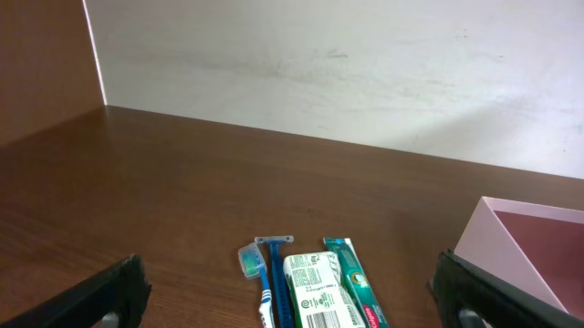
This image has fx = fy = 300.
Horizontal side of the blue razor at pixel x=275, y=241 where the fingertips appear: right
Looking at the gripper, you'd find the toothbrush at pixel x=252, y=262 off to the left in this shot.
